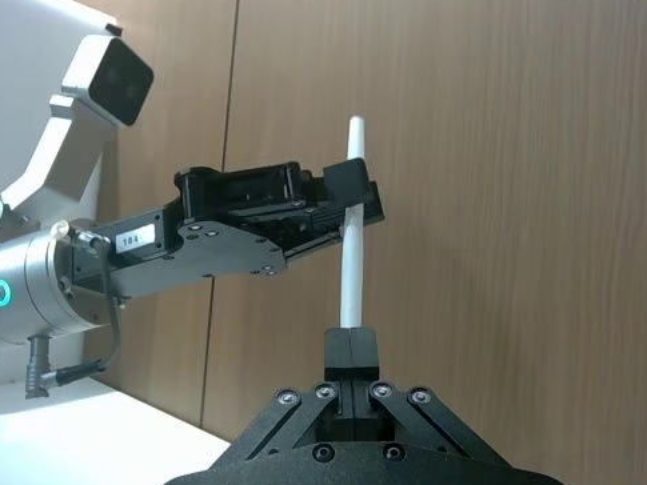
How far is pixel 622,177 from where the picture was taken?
0.451 m.

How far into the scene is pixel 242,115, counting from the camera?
0.758 m.

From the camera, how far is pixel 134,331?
0.922 m.

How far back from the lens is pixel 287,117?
0.702 m.

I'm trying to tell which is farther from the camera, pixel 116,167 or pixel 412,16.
Pixel 116,167.

